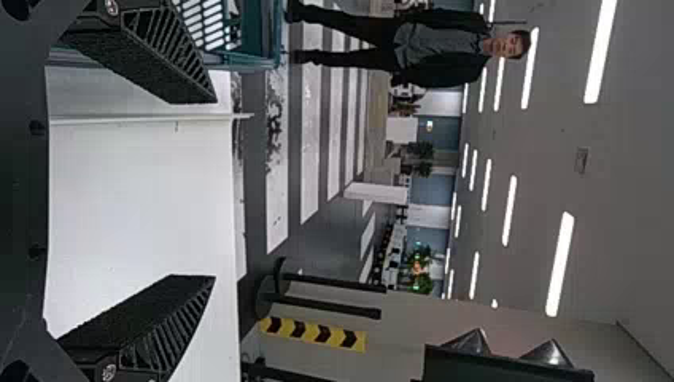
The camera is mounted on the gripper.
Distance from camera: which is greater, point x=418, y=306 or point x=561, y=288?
point x=561, y=288
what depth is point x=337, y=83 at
around 418 centimeters
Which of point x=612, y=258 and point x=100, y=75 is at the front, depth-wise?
point x=100, y=75
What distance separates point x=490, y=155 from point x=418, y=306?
around 644 centimeters
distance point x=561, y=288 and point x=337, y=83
around 342 centimeters
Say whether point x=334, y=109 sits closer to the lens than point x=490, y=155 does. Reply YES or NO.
YES
